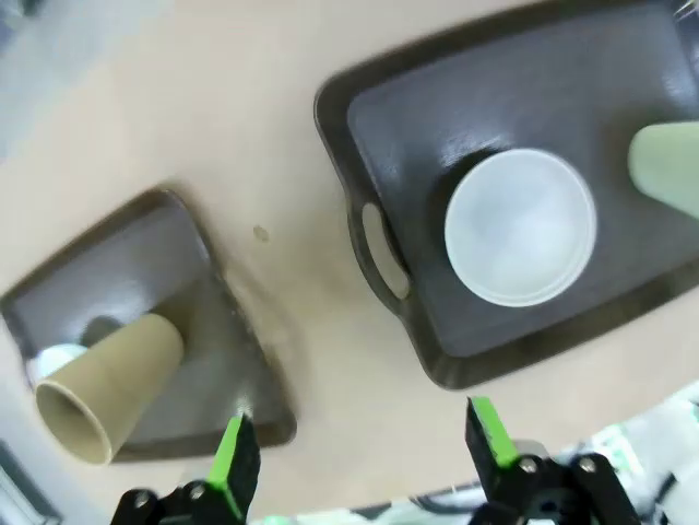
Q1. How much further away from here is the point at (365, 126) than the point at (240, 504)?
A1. Relative to the camera, the point at (365, 126) is deeper than the point at (240, 504) by 20.4 cm.

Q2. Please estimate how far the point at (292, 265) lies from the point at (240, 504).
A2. In the real scene, the point at (292, 265) and the point at (240, 504) are separated by 25.6 cm, point to point.

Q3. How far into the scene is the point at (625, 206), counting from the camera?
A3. The z-distance from the camera to the point at (625, 206) is 30.9 cm.

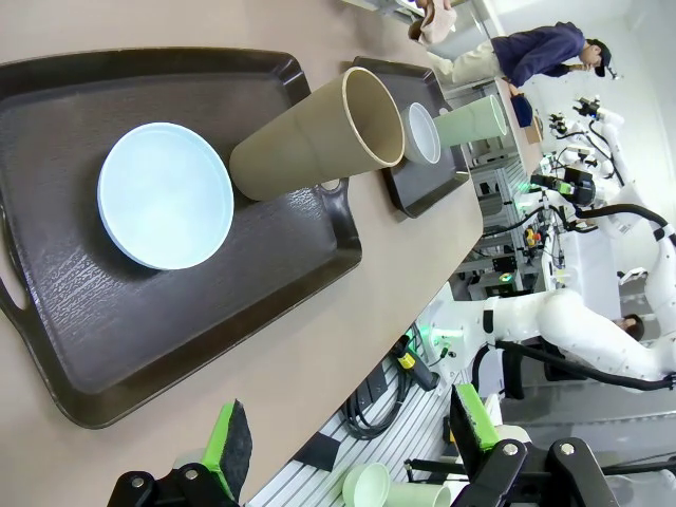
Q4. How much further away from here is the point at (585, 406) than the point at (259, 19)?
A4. Relative to the camera, the point at (585, 406) is deeper than the point at (259, 19) by 174.1 cm.

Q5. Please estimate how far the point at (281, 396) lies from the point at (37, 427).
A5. In the real scene, the point at (281, 396) and the point at (37, 427) are separated by 28.1 cm, point to point.

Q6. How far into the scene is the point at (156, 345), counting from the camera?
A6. The z-distance from the camera to the point at (156, 345) is 30.7 cm.

